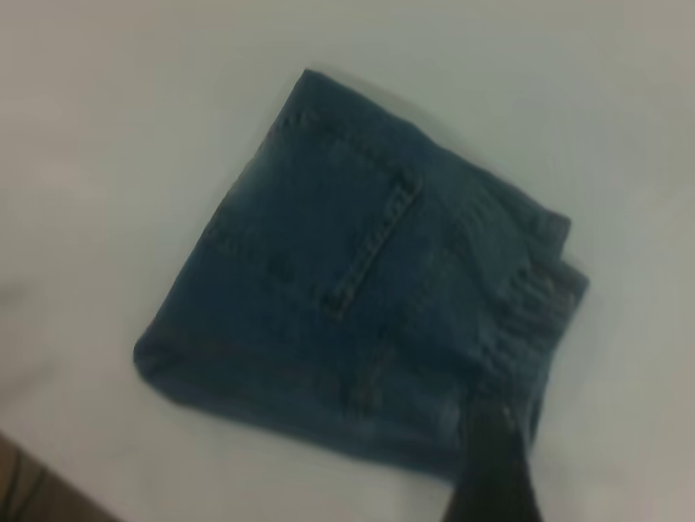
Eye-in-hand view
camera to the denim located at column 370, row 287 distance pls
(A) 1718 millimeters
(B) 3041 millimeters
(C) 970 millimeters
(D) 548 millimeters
D
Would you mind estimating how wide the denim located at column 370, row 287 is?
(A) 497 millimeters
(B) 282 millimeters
B
